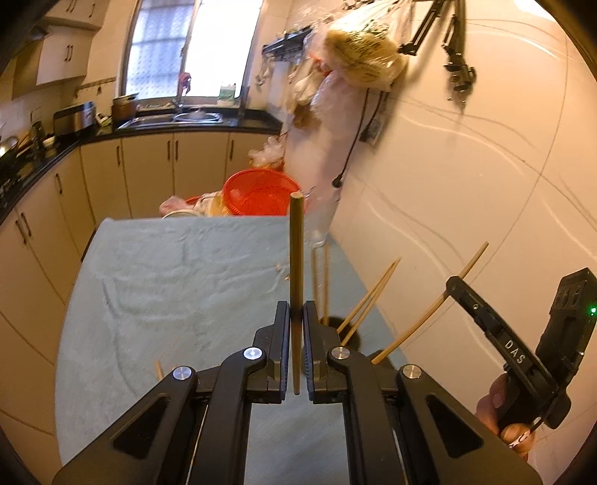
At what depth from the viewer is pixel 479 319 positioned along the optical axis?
0.137 metres

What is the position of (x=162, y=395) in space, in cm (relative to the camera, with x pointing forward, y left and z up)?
(5.1, 4.1, -4.5)

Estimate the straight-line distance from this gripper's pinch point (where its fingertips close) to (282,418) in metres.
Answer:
0.277

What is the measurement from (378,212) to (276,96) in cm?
126.9

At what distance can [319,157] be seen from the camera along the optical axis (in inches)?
37.50

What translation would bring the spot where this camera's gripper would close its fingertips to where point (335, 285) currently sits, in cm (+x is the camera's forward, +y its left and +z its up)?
(41.0, -9.5, -5.2)

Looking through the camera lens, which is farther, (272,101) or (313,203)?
(272,101)

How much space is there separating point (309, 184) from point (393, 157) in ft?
1.748

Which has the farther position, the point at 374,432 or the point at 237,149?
the point at 237,149

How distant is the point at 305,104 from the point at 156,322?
0.985 metres

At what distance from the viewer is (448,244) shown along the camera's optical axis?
43.6 centimetres

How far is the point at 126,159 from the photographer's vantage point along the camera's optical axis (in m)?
1.111

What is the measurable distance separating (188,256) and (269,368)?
1.600 ft

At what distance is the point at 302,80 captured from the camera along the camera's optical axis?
812mm

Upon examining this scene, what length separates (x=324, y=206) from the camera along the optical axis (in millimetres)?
559

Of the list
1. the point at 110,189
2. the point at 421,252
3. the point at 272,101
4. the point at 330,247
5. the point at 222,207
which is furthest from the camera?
the point at 272,101

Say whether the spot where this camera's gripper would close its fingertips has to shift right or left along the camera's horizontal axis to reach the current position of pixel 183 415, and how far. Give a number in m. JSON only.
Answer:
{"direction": "left", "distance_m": 0.033}

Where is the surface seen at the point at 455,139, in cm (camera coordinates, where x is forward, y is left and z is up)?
(37.8, -35.5, 24.3)

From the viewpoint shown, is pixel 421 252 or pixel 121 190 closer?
pixel 421 252

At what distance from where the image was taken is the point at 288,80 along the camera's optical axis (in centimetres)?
108.4

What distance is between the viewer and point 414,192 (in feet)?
1.703

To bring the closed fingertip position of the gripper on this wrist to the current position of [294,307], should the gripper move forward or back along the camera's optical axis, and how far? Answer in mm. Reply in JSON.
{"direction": "back", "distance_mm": 19}

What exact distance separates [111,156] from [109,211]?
1.436ft

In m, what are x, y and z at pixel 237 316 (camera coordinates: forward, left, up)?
(0.415, 0.112, -0.128)

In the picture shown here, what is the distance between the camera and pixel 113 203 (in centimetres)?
125.6

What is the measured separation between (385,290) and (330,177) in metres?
0.500

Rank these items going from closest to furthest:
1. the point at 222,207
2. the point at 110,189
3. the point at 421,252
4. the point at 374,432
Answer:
the point at 374,432 → the point at 421,252 → the point at 222,207 → the point at 110,189
